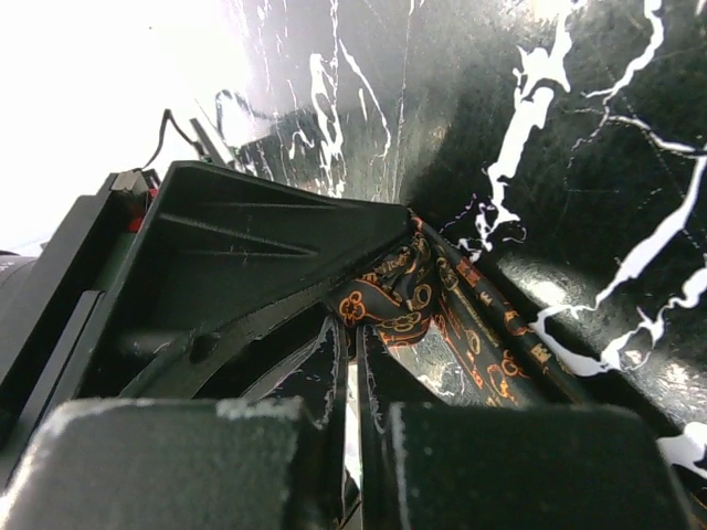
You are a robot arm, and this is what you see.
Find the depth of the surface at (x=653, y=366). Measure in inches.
From the viewpoint of this photo, the surface at (x=653, y=366) is 3.5 inches away.
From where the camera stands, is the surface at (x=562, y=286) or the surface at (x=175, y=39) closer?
Comparing the surface at (x=562, y=286) and the surface at (x=175, y=39), the smaller distance from the camera belongs to the surface at (x=562, y=286).
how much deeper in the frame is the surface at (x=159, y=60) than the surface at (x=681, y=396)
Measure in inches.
Depth-wise, the surface at (x=159, y=60) exceeds the surface at (x=681, y=396) by 22.4 inches.
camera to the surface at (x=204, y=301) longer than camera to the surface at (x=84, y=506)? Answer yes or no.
Yes
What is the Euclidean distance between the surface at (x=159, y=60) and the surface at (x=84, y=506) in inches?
Between the surface at (x=159, y=60) and the surface at (x=84, y=506), the distance is 30.2 inches.
